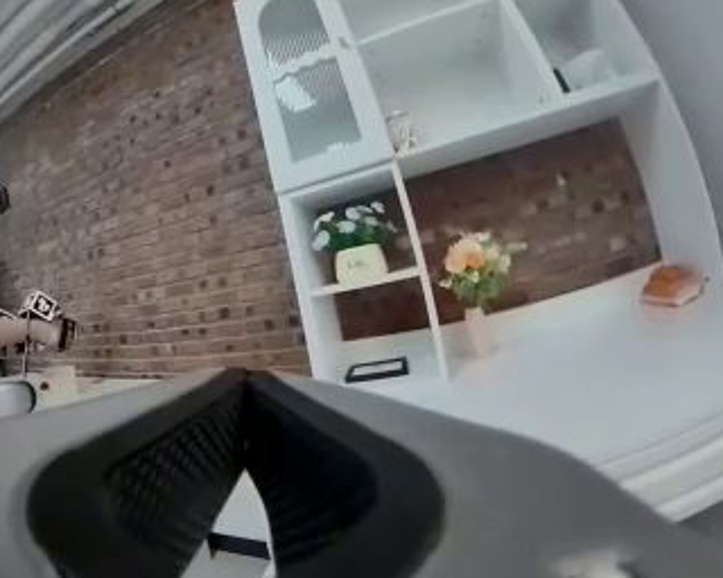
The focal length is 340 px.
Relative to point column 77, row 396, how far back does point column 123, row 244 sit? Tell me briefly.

Looks like 0.238 m.

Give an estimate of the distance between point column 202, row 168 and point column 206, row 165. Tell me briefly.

The distance is about 0.022 m.

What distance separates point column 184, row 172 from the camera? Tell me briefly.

About 1.157 m.

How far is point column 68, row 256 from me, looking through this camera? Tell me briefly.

About 1.277 m.

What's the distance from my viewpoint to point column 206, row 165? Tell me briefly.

Around 1.145 m.

